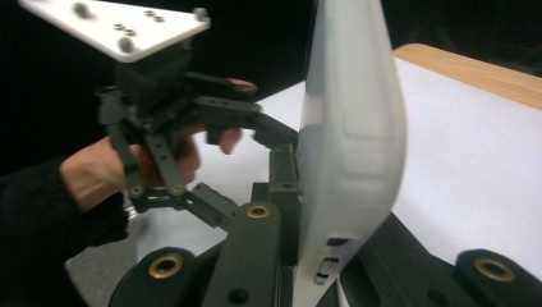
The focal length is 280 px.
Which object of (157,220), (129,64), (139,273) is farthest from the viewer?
(157,220)

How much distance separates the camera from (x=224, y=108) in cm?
20.1

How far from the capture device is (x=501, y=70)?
0.433 m

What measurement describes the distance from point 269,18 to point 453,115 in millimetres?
752

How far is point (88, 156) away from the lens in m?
0.233

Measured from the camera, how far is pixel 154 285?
0.051 metres

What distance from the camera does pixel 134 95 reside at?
6.47 inches

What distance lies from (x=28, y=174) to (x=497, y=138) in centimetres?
47.2

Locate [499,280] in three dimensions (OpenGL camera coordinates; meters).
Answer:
(0.043, -0.024, -0.052)

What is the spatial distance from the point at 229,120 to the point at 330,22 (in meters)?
0.152

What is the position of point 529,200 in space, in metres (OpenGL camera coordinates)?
(0.238, -0.043, -0.253)

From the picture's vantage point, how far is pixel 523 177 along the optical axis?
0.891 feet

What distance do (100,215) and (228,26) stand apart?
77.1 cm

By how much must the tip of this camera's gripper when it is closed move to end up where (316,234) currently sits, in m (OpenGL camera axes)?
(0.001, -0.012, 0.050)

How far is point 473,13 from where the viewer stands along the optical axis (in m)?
1.207

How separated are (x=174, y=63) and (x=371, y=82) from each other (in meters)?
0.144

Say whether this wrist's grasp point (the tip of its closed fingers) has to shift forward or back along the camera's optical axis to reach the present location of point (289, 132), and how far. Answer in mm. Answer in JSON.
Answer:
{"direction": "forward", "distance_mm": 90}

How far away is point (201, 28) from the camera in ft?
0.535

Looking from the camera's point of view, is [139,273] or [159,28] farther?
[159,28]

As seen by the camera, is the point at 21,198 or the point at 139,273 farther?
the point at 21,198

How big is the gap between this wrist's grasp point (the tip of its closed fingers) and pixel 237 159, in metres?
0.296

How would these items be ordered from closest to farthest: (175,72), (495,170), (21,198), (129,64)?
(129,64)
(175,72)
(21,198)
(495,170)

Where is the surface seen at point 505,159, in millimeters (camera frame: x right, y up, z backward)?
(249, -7, -291)

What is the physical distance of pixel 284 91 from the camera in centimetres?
51.5

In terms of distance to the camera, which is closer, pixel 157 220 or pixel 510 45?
pixel 157 220

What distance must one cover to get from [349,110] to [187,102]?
6.56 inches

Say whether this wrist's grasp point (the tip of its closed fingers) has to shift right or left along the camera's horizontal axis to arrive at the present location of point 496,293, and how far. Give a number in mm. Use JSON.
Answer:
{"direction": "right", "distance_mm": 32}
